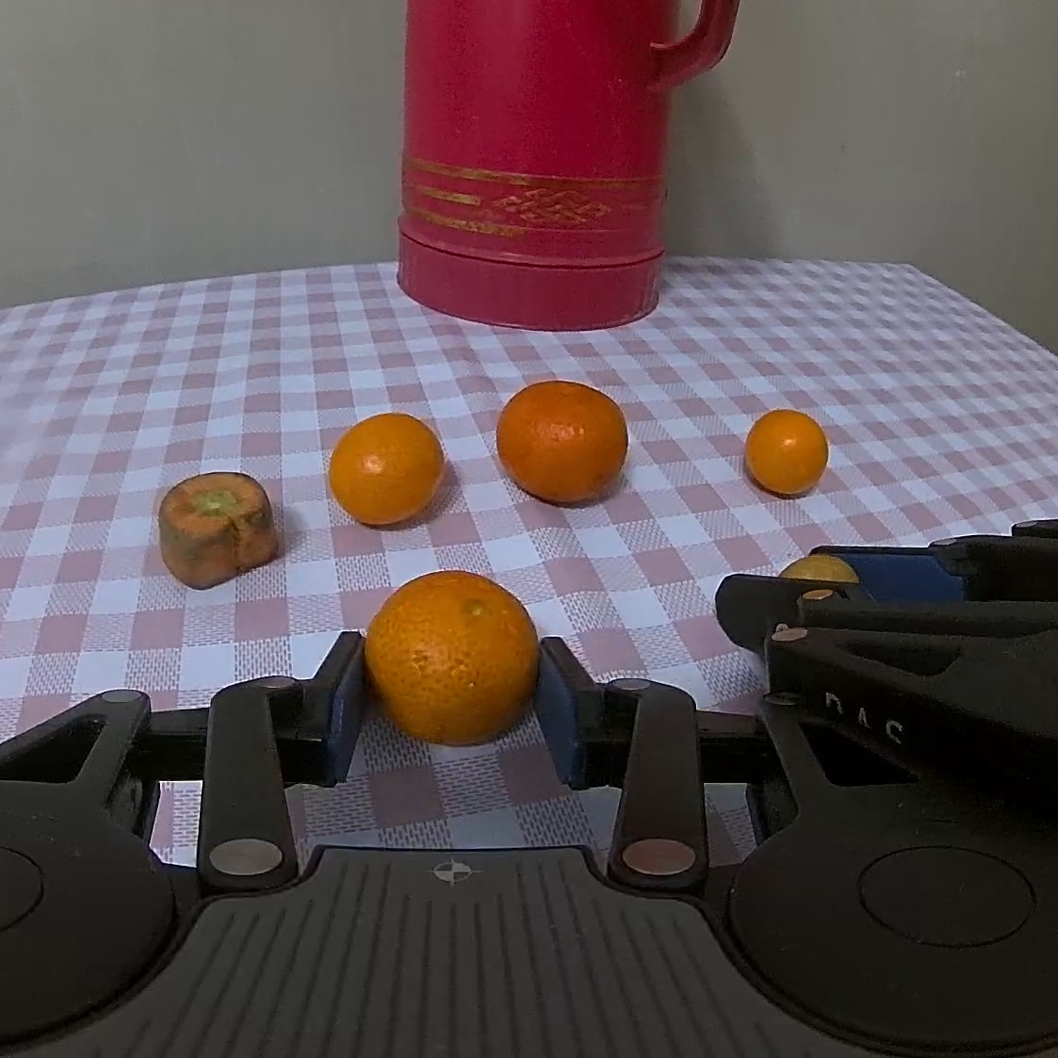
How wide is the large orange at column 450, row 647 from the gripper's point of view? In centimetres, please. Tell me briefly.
3.4 cm

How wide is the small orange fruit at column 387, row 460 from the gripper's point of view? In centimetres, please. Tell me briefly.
3.5 cm

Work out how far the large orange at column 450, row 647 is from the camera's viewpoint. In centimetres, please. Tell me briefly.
It's about 12.9 cm away.

